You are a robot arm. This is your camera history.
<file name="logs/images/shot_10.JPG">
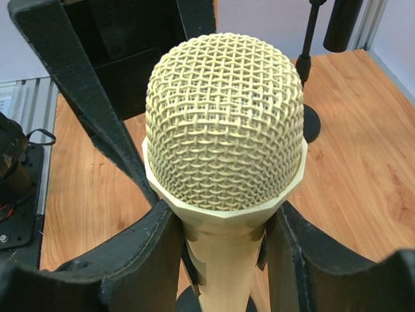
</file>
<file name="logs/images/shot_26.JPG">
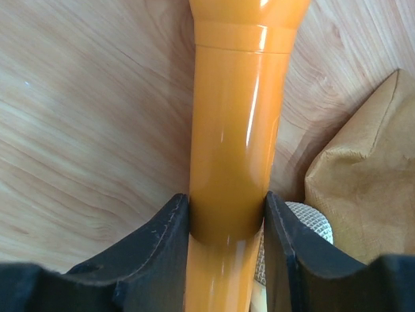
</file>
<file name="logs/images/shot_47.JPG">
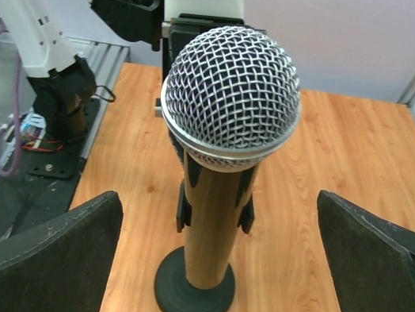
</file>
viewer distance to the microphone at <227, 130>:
12.3 centimeters
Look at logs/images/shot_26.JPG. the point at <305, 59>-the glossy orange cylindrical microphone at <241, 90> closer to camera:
The glossy orange cylindrical microphone at <241, 90>
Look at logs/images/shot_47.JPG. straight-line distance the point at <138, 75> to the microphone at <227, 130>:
68.2 centimeters
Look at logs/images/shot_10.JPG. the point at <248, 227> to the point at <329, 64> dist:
74.9 centimeters
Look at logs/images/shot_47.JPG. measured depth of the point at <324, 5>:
71.7 centimeters
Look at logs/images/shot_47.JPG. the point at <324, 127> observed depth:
73.3 centimeters
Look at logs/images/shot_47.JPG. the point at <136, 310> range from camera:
43.8 centimeters
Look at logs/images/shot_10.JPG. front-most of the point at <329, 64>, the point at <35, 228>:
The point at <35, 228>
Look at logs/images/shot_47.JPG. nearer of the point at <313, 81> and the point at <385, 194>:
The point at <385, 194>
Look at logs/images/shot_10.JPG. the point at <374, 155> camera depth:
58.6 centimeters
